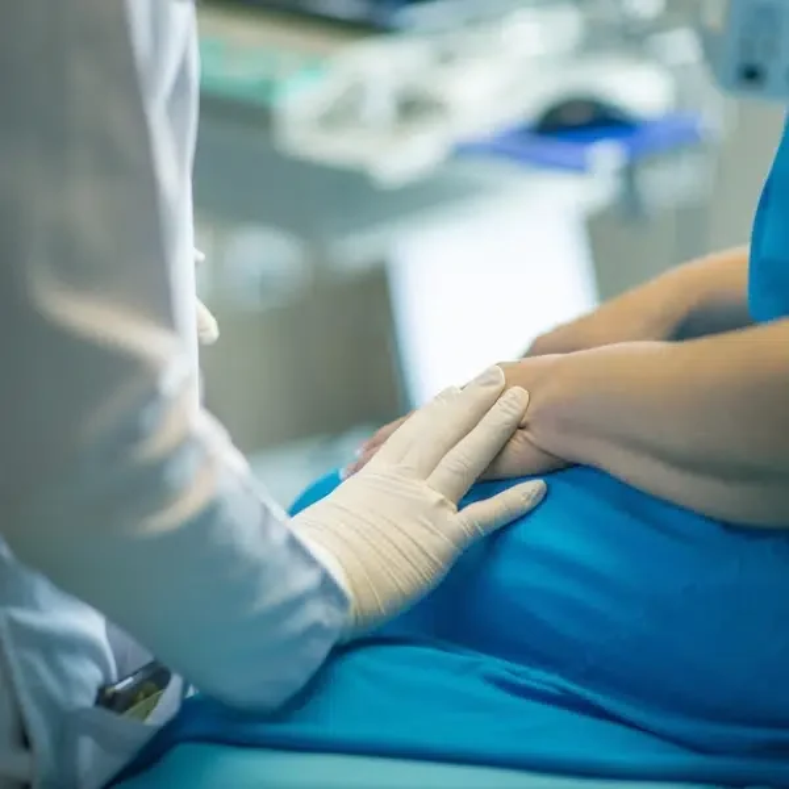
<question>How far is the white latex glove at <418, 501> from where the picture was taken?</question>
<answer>approx. 1.28 meters</answer>
